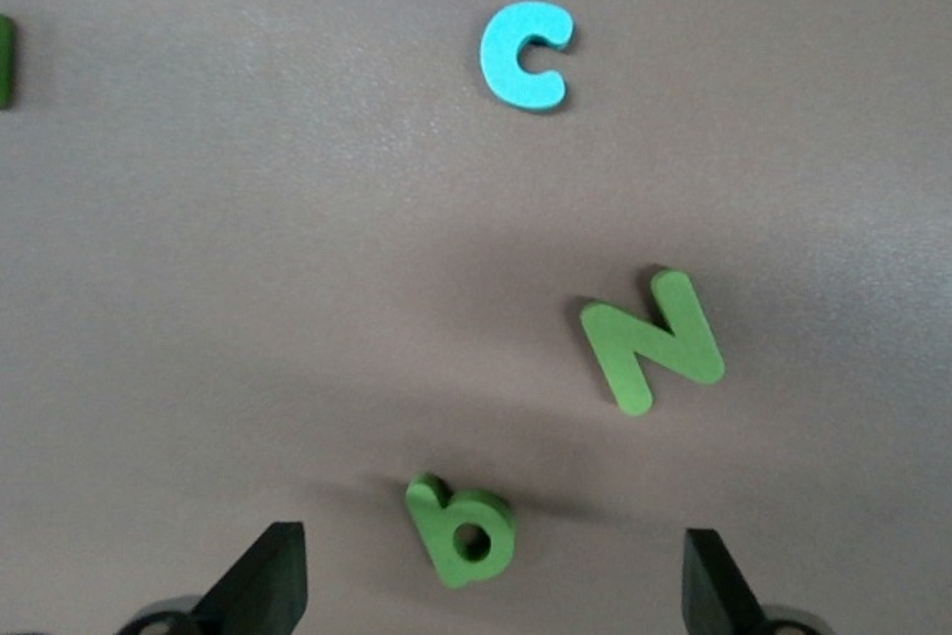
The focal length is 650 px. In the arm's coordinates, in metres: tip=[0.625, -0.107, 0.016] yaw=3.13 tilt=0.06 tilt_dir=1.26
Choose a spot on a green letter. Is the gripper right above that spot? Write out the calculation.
Green letter: at (621, 337)
Going straight down, the gripper lands at: (499, 535)
Error right in the picture ~ 0.033 m
Error up in the picture ~ 0.055 m
Picture right, in the arm's axes = (cos(yaw), sin(yaw)) = (cos(3.13), sin(3.13)) = (-1.000, 0.012)
Picture up, in the arm's axes = (-sin(yaw), cos(yaw)) = (-0.012, -1.000)
Move = error right * picture right + error up * picture up = 0.033 * (-1.000, 0.012) + 0.055 * (-0.012, -1.000) = (-0.034, -0.055) m
New position = tip + move = (0.625, -0.107) + (-0.034, -0.055) = (0.591, -0.162) m
Length of the move = sqrt((-0.034)**2 + (-0.055)**2) = 0.065 m
Lined up (within 0.02 m)? 0.065 >= 0.02, so no
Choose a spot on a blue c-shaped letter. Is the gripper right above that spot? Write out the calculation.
Blue c-shaped letter: at (524, 22)
Going straight down, the gripper lands at: (499, 535)
Error right in the picture ~ 0.010 m
Error up in the picture ~ 0.132 m
Picture right, in the arm's axes = (cos(yaw), sin(yaw)) = (cos(3.13), sin(3.13)) = (-1.000, 0.012)
Picture up, in the arm's axes = (-sin(yaw), cos(yaw)) = (-0.012, -1.000)
Move = error right * picture right + error up * picture up = 0.010 * (-1.000, 0.012) + 0.132 * (-0.012, -1.000) = (-0.012, -0.132) m
New position = tip + move = (0.625, -0.107) + (-0.012, -0.132) = (0.613, -0.239) m
Length of the move = sqrt((-0.012)**2 + (-0.132)**2) = 0.133 m
Lined up (within 0.02 m)? 0.133 >= 0.02, so no
